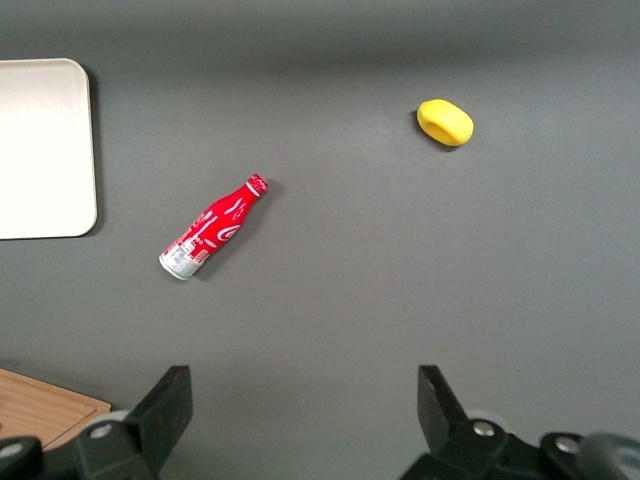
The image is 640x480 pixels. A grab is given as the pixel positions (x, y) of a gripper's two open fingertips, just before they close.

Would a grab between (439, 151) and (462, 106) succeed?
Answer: Yes

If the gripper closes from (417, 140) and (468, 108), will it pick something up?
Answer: Yes

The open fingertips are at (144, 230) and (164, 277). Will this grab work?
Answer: No

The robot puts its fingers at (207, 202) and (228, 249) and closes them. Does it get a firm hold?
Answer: Yes

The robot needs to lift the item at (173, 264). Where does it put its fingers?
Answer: [[200, 208], [235, 243]]

